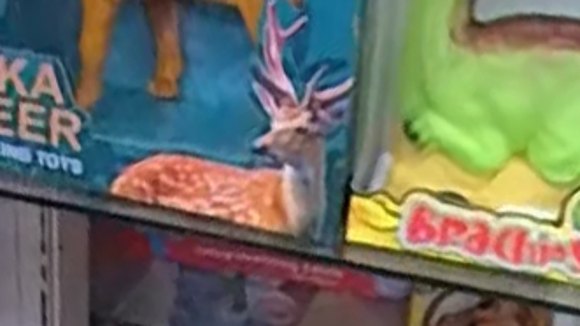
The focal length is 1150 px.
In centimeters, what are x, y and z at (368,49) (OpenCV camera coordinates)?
(3.7, -5.4, 54.2)

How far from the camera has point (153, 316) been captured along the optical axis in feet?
3.985

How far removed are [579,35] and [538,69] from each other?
2.9 cm

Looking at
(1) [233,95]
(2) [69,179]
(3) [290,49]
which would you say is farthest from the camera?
(1) [233,95]

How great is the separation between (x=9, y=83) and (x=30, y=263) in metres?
0.380

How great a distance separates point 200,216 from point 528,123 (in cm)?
16.2

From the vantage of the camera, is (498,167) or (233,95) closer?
(498,167)

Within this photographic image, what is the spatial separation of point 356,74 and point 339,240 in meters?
0.083

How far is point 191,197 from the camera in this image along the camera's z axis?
0.556 metres

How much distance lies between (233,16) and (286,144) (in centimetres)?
9.4

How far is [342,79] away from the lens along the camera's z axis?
0.510m

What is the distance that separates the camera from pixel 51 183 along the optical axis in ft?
1.927

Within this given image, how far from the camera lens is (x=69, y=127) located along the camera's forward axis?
561mm

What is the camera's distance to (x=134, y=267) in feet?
3.670

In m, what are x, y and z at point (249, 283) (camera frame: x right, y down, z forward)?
(-0.077, 0.228, 2.184)

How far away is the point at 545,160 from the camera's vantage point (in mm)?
527

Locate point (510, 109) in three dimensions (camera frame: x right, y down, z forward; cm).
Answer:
(9.9, -2.4, 51.8)

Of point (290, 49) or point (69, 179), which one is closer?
point (290, 49)

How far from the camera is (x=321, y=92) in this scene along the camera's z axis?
0.513 m

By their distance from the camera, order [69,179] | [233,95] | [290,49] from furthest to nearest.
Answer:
[233,95] → [69,179] → [290,49]

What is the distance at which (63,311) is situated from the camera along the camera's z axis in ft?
3.156

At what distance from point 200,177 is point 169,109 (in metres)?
0.112

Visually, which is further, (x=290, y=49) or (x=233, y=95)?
(x=233, y=95)
